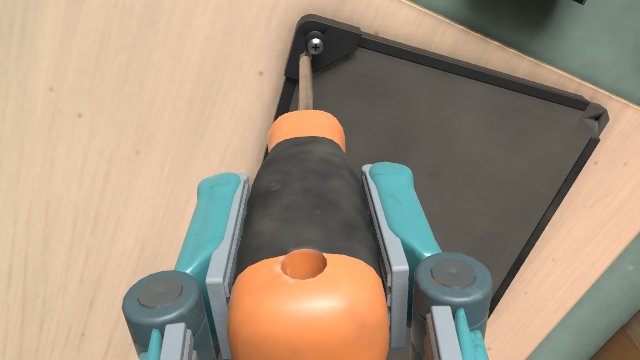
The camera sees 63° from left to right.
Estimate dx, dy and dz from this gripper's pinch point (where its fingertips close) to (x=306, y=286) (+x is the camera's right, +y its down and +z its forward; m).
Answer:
(0.001, 0.005, -0.041)

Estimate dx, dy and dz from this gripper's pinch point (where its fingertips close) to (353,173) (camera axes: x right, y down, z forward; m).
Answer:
(0.012, -0.016, 0.002)

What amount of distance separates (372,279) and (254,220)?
0.03m

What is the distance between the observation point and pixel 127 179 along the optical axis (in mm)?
342

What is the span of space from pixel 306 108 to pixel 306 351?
121 millimetres

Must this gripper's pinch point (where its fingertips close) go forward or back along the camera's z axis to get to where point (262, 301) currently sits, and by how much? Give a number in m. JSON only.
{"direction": "back", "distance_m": 0.042}

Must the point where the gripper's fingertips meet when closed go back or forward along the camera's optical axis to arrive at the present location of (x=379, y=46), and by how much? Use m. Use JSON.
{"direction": "forward", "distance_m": 0.157}

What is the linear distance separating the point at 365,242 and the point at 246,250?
0.03m

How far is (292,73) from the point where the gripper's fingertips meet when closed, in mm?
178

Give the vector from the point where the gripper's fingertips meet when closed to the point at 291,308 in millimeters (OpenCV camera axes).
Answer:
(-2, 8, -44)

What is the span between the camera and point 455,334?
8.9cm

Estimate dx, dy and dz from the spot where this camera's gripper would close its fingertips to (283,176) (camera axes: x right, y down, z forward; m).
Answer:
(-0.006, -0.015, -0.006)

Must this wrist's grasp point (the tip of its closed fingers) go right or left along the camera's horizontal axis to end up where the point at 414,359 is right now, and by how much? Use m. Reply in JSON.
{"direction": "right", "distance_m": 0.023}

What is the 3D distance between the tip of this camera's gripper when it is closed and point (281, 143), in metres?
0.03

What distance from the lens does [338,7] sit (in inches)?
11.48

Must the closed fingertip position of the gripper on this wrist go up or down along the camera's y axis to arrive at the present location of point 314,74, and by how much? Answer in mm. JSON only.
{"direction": "up", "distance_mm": 76}

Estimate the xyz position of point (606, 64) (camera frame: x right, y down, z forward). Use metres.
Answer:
(0.179, -0.072, 0.325)

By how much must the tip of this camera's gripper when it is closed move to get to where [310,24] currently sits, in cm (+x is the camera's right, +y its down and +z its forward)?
(-0.2, -9.9, 14.7)

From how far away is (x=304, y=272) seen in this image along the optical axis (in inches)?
4.18

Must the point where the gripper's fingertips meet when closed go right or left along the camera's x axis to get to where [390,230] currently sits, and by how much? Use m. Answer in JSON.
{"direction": "right", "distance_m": 0.019}
